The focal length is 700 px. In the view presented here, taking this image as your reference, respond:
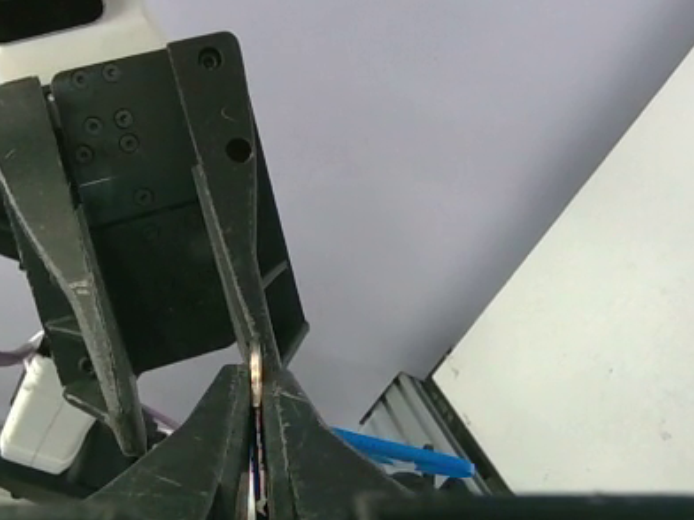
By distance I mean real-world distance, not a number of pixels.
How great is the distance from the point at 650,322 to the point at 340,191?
13.24 inches

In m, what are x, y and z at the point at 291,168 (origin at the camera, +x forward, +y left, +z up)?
(0.760, 0.062, 0.099)

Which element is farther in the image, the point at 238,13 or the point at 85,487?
the point at 238,13

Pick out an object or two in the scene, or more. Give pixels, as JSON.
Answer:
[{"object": "blue plastic tag", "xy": [406, 455]}]

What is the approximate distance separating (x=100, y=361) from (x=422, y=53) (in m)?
0.64

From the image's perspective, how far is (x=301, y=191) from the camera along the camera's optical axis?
0.77 meters

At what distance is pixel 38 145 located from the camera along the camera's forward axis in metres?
0.20

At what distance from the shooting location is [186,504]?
2.87 inches

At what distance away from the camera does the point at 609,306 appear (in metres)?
0.70

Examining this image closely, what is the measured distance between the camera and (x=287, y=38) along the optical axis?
705 millimetres

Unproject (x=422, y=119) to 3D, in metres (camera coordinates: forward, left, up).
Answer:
(0.780, -0.080, 0.153)

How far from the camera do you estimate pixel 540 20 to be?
773 mm

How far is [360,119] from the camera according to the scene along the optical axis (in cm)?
76.1

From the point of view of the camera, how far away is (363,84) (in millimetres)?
747

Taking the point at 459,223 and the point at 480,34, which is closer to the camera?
the point at 480,34

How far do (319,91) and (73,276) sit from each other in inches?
23.11

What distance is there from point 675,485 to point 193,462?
56.7 centimetres

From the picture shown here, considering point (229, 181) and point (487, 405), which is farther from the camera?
point (487, 405)
